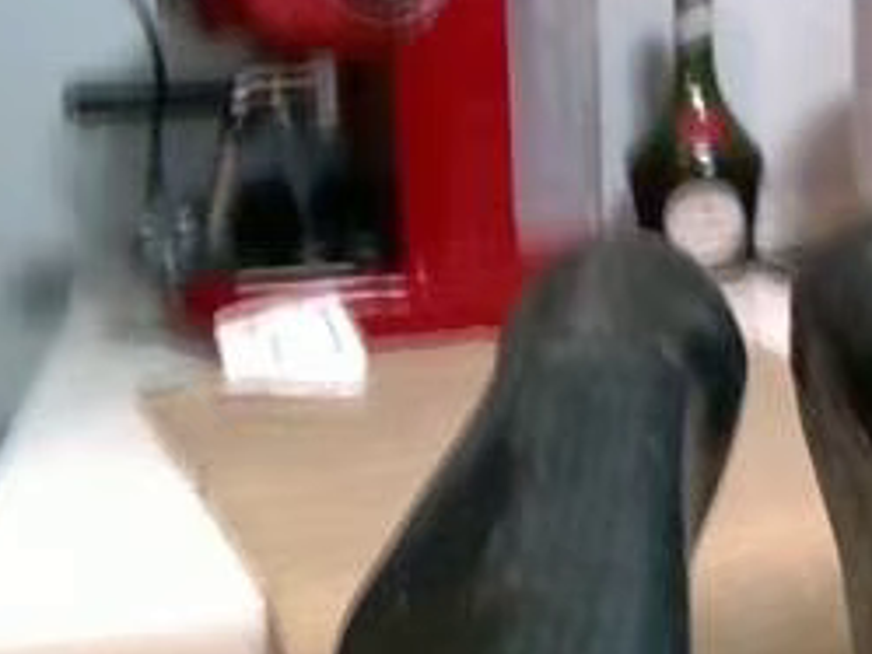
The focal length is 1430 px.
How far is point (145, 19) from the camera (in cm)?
83.1
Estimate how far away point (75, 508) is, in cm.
55.5
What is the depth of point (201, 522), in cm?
53.2
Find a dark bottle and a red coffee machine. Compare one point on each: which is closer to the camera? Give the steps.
Dark bottle: at (691, 173), depth: about 90.2 cm
Red coffee machine: at (404, 159), depth: about 75.9 cm
Compare the depths: 75.9 < 90.2
Closer: red coffee machine
